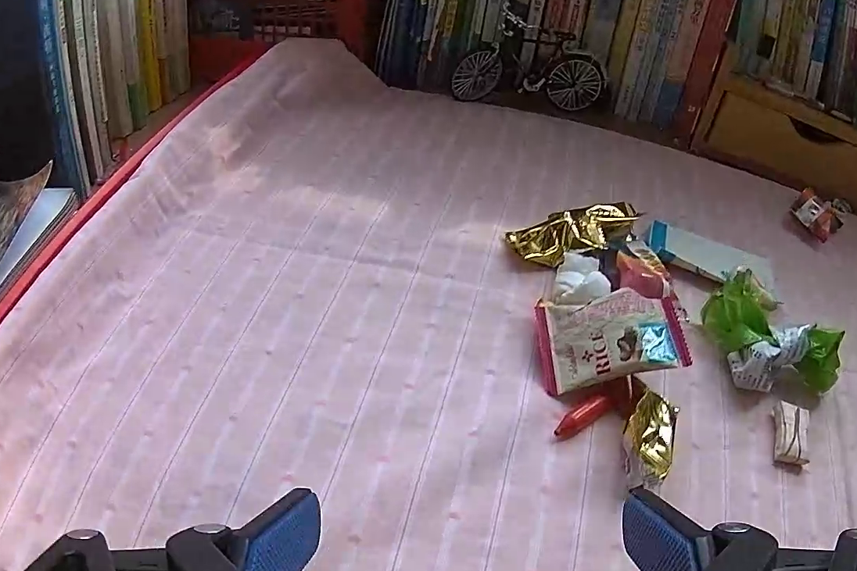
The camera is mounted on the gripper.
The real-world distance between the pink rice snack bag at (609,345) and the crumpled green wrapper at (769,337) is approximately 5in.
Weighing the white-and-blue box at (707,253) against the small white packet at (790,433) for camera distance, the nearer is the small white packet.
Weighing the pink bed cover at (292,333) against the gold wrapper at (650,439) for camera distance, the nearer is the gold wrapper.
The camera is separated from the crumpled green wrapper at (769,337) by 15in.
